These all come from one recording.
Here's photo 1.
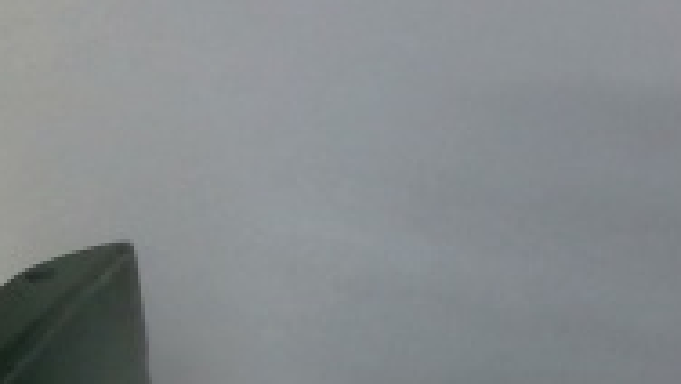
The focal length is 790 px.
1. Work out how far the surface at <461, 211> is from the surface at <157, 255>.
About 62 mm
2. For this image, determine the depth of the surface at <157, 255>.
About 165 mm
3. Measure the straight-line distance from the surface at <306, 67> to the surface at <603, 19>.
About 68 mm
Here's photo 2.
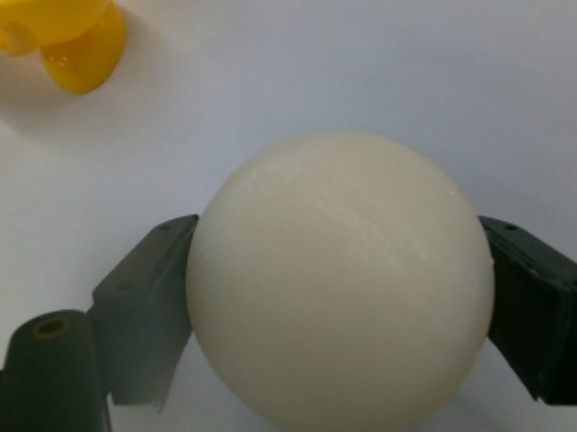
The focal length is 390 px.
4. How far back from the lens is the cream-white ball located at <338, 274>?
About 63 mm
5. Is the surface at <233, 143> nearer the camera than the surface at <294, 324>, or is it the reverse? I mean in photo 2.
The surface at <294, 324>
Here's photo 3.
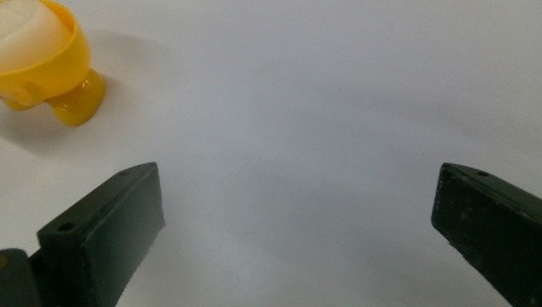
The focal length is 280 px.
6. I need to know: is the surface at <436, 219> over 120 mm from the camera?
Nope
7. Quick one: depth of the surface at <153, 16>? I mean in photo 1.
About 212 mm
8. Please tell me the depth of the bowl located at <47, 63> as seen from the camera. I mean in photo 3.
About 157 mm
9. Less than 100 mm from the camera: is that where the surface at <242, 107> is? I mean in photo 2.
Nope
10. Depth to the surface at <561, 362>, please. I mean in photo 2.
About 64 mm
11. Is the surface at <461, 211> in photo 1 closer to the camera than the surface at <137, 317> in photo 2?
Nope
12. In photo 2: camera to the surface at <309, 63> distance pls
About 172 mm
